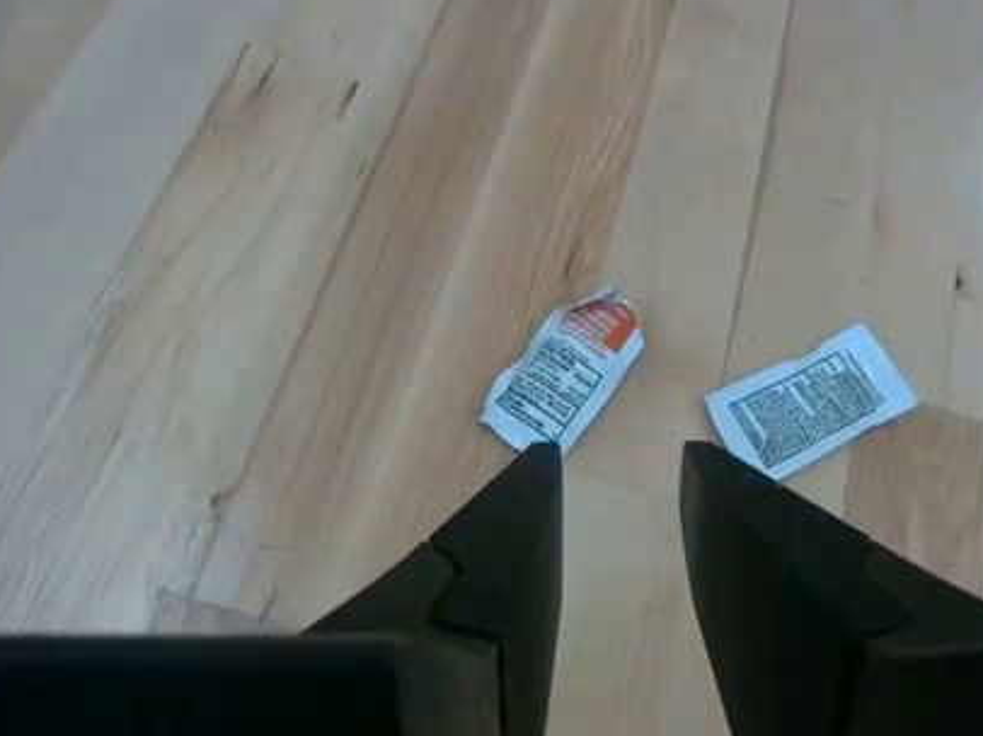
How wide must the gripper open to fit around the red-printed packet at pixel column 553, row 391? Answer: I'd say 2.7 cm.
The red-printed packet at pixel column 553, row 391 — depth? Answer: 22.1 cm or so.
